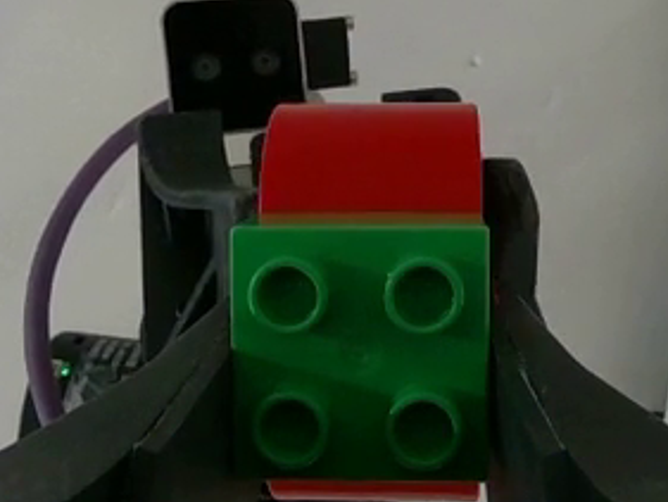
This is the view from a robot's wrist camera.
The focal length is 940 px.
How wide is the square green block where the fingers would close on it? Something like 3.1 centimetres.
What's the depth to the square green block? 11.8 centimetres or so.
